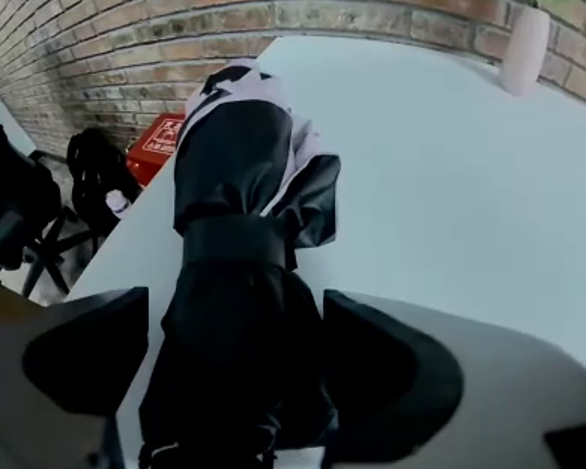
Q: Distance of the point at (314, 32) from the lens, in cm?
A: Roughly 32.1 cm from the viewpoint.
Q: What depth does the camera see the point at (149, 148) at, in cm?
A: Around 47.6 cm.
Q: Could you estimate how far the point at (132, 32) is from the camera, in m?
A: Approximately 0.322 m.
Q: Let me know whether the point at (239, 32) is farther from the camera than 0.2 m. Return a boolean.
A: true
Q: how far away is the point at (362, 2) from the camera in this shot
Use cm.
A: It's 26.3 cm away.
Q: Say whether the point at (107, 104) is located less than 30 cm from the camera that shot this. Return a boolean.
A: false
